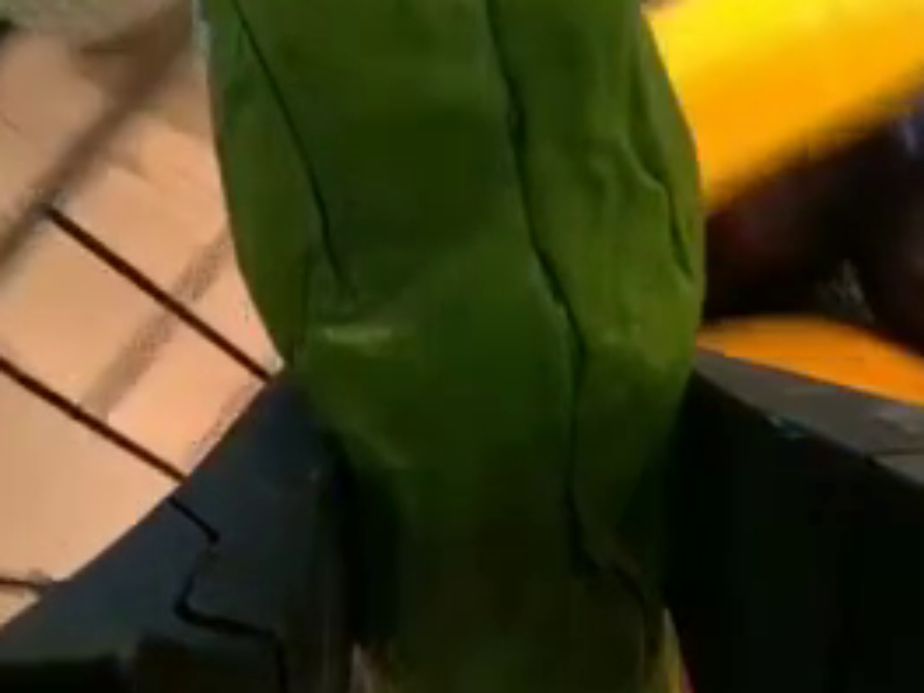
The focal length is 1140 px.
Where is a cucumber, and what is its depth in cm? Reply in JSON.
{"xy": [414, 68], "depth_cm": 7.6}
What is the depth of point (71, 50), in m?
0.436
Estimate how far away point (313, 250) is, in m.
0.083
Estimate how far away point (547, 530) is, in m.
0.089
